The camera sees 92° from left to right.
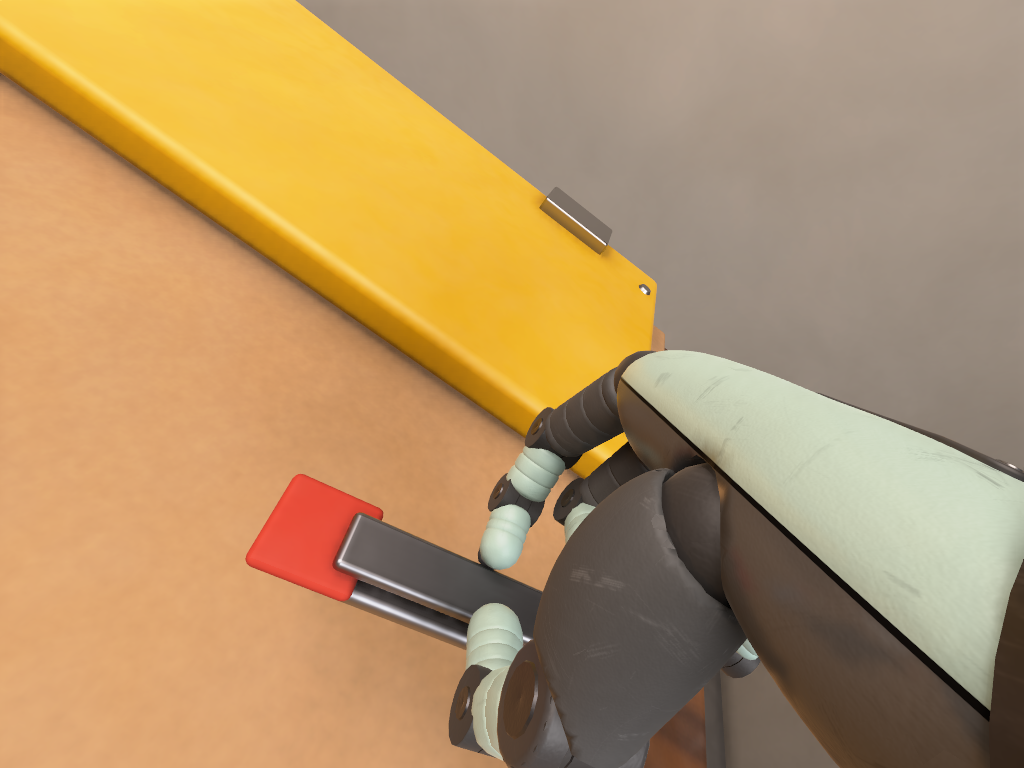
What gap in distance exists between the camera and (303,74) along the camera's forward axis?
0.405 m

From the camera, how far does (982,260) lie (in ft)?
2.498

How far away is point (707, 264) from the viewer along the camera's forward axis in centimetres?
87.7

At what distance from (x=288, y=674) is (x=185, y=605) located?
4.4 centimetres

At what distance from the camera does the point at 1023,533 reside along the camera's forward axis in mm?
45

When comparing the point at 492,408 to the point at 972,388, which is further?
the point at 972,388

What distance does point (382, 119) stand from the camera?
0.433 metres

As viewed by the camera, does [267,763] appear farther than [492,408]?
No

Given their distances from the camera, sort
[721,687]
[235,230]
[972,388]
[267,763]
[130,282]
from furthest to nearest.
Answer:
[721,687], [972,388], [235,230], [130,282], [267,763]

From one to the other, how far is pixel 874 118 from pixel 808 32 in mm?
155

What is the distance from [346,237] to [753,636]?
301 mm

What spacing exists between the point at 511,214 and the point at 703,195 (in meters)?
0.506

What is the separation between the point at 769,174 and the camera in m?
0.774

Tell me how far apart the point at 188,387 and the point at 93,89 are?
184 mm

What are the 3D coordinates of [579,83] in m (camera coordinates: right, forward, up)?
(0.107, 0.776, 0.475)

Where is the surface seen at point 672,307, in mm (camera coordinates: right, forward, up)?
(307, 939, 146)

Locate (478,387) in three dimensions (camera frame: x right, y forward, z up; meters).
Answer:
(-0.021, 0.305, -0.002)

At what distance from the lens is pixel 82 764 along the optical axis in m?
0.139

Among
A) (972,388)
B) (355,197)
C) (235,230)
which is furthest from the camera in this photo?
(972,388)

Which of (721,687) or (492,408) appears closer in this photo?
(492,408)

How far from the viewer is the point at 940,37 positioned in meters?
0.638

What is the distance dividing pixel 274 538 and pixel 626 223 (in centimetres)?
85.5

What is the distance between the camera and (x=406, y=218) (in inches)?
13.89
